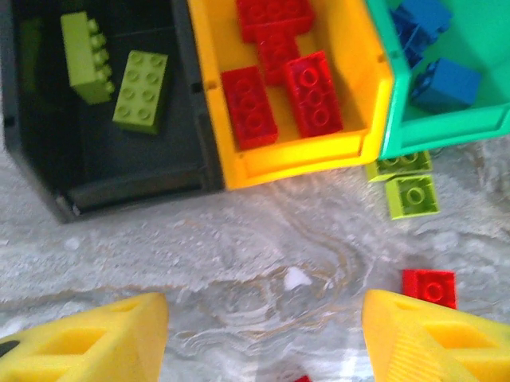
If the yellow bin at (351, 79) were pushed directly toward the centre of the photo, which way would it move in the image, left or right? left
Which side should I shove the black bin at (96, 170) from, right or left, so it slides out of the frame across the closer side edge? right
